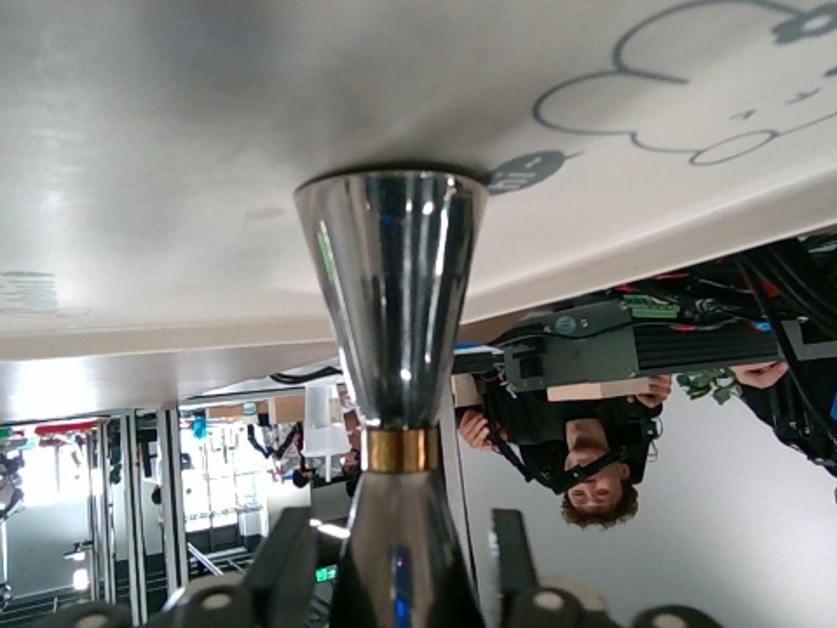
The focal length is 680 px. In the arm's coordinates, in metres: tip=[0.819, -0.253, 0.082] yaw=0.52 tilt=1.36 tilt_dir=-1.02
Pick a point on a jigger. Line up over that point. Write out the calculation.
Jigger: pixel (391, 231)
Spot straight below the gripper: (360, 234)
Offset right in the picture ≈ 0.010 m
Offset up in the picture ≈ 0.048 m
Picture right, in the arm's axes = (cos(yaw), sin(yaw)) = (cos(0.52), sin(0.52)) = (0.868, 0.497)
Picture up, in the arm's axes = (-sin(yaw), cos(yaw)) = (-0.497, 0.868)
Move = offset right · picture right + offset up · picture up = 0.010 · (0.868, 0.497) + 0.048 · (-0.497, 0.868) = (-0.015, 0.047) m
Goal = tip + move = (0.819, -0.253) + (-0.015, 0.047) = (0.804, -0.206) m
Length of the move = √((-0.015)² + 0.047²) = 0.049 m
Lined up before the move (within 0.02 m)? 0.049 ≥ 0.02, so no
